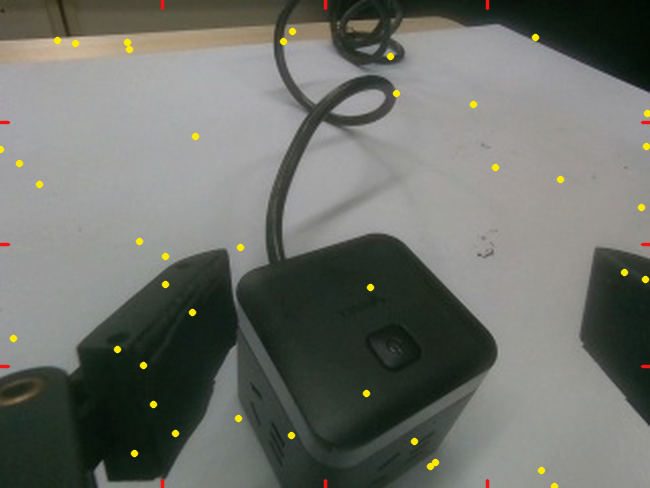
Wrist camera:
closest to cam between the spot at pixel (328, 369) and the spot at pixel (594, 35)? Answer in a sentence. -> Of the spot at pixel (328, 369) and the spot at pixel (594, 35), the one in front from the camera's view is the spot at pixel (328, 369).
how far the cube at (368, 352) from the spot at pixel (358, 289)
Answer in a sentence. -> Between the cube at (368, 352) and the spot at pixel (358, 289), the distance is 0.021 m.
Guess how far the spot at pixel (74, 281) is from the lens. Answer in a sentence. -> From the viewpoint of this photo, the spot at pixel (74, 281) is 0.196 m away.
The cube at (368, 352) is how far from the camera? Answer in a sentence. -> The distance from the camera to the cube at (368, 352) is 0.113 m.
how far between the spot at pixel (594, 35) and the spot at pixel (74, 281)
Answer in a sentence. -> The straight-line distance between the spot at pixel (594, 35) and the spot at pixel (74, 281) is 0.724 m.
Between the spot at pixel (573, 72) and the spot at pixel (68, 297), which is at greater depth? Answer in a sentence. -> Between the spot at pixel (573, 72) and the spot at pixel (68, 297), the more distant from the lens is the spot at pixel (573, 72).
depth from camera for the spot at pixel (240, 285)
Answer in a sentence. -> Judging by eye, the spot at pixel (240, 285) is 0.127 m from the camera.
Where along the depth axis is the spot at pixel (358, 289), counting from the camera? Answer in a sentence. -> In this image, the depth of the spot at pixel (358, 289) is roughly 0.129 m.
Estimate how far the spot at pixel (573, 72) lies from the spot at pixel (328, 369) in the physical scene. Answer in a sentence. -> Going straight from the spot at pixel (328, 369) to the spot at pixel (573, 72) covers 0.551 m.
